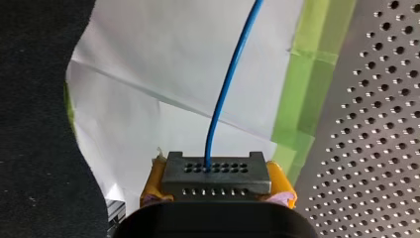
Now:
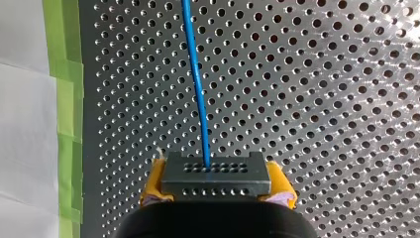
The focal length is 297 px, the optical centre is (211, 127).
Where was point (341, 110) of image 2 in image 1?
out of view
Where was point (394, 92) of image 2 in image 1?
out of view
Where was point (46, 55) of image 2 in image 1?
[272, 122]
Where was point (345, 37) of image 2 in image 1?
out of view
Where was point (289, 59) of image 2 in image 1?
out of view
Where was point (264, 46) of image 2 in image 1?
out of view
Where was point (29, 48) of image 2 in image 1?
[254, 113]
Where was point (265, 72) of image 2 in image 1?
out of view
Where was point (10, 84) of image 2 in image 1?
[221, 139]
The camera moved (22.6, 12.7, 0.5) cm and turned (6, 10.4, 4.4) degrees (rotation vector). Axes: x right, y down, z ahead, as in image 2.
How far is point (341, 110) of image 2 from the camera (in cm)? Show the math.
Match in image 1: out of view, so can't triangulate
Estimated depth ≈ 33.0 cm
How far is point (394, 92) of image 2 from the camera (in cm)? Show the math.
Match in image 1: out of view, so can't triangulate
Estimated depth ≈ 31.2 cm
